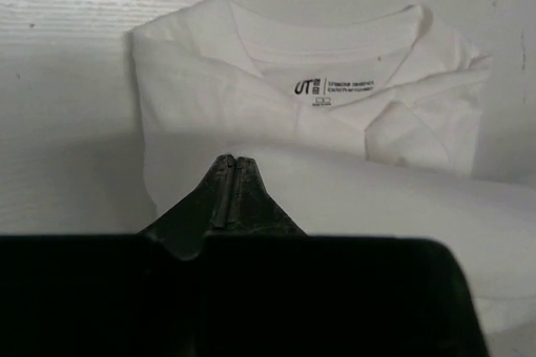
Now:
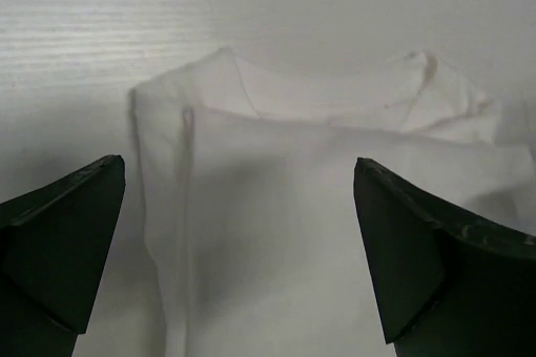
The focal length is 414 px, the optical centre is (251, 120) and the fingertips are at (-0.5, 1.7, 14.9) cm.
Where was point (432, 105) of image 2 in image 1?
[424, 59]
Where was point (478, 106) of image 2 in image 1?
[470, 61]
